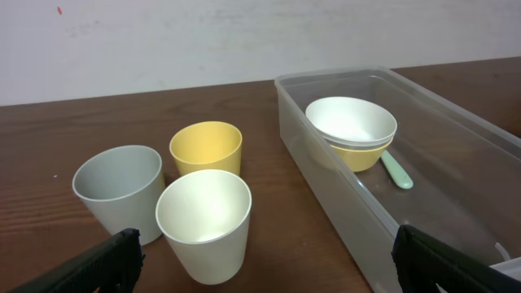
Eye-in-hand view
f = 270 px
(1) How much does the wrist need to advance for the fingertips to be even with the pale green utensil? No need to be exact. Reply in plain English.
Solution: 22 centimeters along the approach axis.
(2) The yellow cup near [207, 142] left of the gripper? Write 1 for yes and 0 for no.
Solution: 1
(3) Is the container near [457, 154] to the gripper's left or to its right? Reply in plain English.
Solution: Right for the container near [457, 154].
(4) What is the lateral distance, with direction, from the gripper tips to the pale green utensil? No need to be exact. Reply in plain English.
Solution: 18 centimeters to the right, roughly.
